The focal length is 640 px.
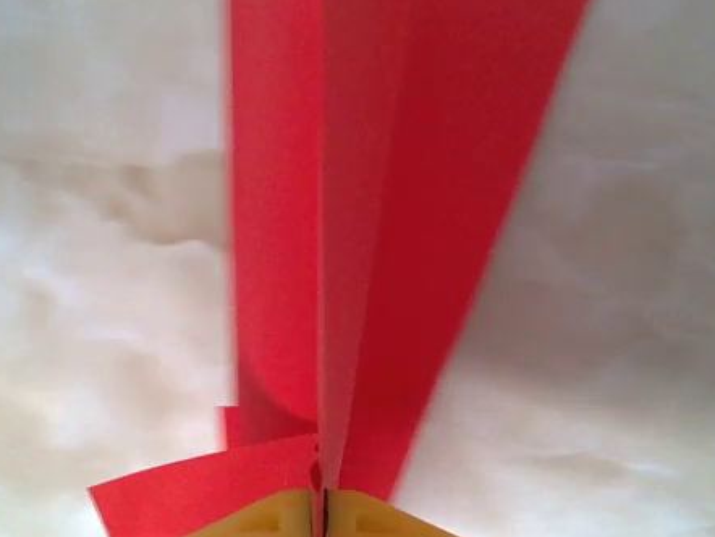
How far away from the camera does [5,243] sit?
183mm

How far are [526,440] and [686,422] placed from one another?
0.033 meters

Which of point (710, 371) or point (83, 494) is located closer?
point (710, 371)

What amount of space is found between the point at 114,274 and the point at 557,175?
0.385 ft

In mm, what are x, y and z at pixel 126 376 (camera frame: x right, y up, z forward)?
(-64, -30, 173)

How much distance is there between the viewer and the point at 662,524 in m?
0.137

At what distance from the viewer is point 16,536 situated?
0.186 meters

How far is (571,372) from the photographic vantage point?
0.464 ft

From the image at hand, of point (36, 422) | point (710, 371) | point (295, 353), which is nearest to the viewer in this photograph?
point (710, 371)

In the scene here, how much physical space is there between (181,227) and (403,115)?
0.065 m

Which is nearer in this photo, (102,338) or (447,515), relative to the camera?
(447,515)

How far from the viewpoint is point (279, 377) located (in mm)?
161

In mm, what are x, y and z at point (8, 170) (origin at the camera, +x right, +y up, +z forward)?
(-103, 29, 182)

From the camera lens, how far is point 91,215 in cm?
17.5

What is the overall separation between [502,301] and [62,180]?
125 millimetres

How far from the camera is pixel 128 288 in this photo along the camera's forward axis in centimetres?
17.2

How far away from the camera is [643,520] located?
138 millimetres

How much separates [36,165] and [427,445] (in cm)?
13.4

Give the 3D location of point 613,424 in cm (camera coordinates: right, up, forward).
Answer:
(5.5, -3.4, 13.9)

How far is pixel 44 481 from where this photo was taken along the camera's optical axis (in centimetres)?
18.2

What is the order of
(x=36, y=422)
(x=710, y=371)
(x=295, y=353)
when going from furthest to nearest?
(x=36, y=422) → (x=295, y=353) → (x=710, y=371)

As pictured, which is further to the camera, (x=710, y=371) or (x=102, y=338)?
(x=102, y=338)
